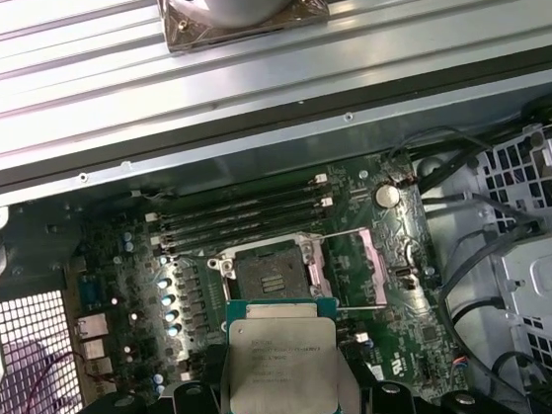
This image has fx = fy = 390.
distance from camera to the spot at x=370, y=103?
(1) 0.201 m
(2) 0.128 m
1
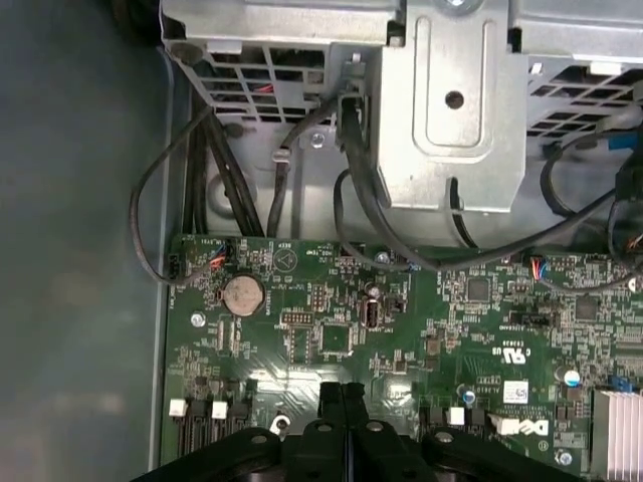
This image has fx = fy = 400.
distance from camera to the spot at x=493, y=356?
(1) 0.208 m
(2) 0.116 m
1
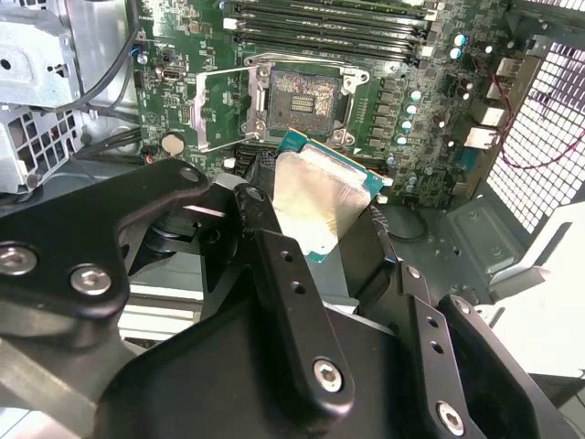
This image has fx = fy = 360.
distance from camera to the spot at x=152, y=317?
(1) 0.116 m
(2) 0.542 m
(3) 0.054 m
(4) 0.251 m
4
